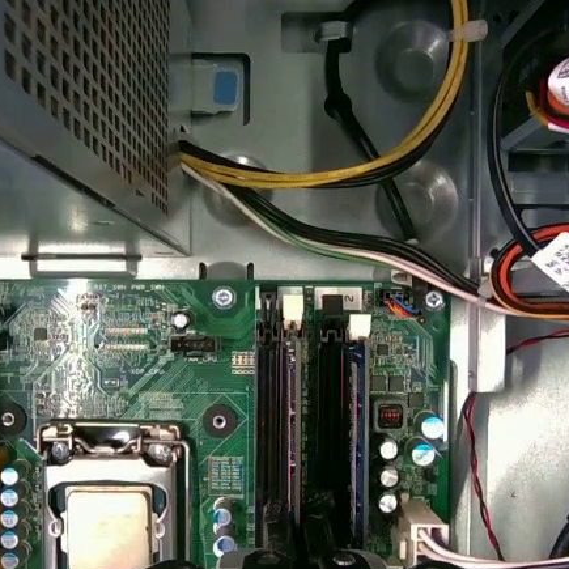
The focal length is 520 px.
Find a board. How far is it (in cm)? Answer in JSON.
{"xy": [69, 349], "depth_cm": 18.2}
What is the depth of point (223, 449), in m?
0.180
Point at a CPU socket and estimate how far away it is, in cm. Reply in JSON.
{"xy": [115, 483], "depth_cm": 17.9}
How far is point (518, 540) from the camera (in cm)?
19.4
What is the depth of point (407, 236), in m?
0.186
